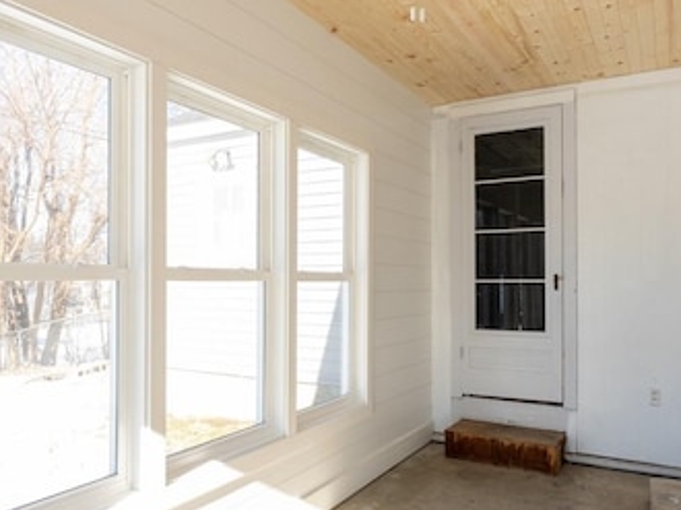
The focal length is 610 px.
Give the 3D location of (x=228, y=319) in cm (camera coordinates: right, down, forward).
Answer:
(-53, 30, 283)

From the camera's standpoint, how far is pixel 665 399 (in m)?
4.20

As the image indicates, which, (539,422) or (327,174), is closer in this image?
(327,174)

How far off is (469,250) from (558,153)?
96 centimetres

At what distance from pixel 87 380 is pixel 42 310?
0.31 meters

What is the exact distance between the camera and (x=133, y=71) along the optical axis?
7.21ft

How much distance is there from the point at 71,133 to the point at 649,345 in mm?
3899

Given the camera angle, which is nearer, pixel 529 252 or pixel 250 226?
pixel 250 226

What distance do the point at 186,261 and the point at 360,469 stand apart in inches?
75.2

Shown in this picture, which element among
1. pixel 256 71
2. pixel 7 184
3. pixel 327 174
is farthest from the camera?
pixel 327 174

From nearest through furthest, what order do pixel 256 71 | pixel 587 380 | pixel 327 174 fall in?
pixel 256 71 < pixel 327 174 < pixel 587 380

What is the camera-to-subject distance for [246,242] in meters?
2.97

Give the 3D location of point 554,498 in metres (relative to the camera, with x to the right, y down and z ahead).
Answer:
(1.25, 1.44, 3.64)

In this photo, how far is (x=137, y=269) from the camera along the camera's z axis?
2.18 meters

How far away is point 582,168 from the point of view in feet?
14.7

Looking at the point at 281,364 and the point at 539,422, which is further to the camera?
the point at 539,422

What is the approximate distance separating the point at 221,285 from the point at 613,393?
303 cm

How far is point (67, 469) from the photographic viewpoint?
1.98m

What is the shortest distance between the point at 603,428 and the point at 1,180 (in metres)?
4.11

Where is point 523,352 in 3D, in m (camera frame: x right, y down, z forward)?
(1.36, 0.73, 4.64)

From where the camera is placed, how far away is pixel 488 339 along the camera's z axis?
476 cm

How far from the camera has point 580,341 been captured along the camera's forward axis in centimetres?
446

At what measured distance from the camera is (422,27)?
339 cm
